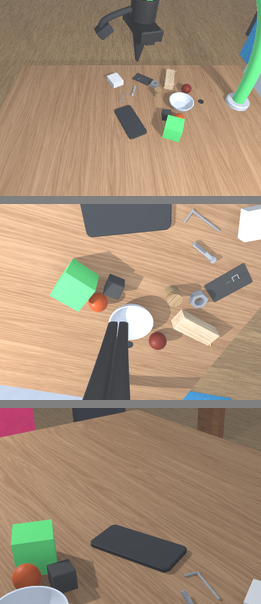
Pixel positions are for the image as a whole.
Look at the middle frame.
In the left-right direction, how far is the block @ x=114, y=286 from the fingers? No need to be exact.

I'd say 3 centimeters to the left.

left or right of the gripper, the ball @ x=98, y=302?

Left, no doubt.

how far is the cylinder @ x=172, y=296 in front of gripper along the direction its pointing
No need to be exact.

Around 24 centimeters forward.

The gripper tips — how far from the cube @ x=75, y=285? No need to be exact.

26 centimeters away.

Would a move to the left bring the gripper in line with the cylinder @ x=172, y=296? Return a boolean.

false

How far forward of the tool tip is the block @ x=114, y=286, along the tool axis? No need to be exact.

Something like 24 centimeters.

